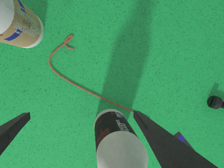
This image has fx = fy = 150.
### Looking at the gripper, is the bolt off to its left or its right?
right

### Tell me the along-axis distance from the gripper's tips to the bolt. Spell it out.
eighty-eight millimetres

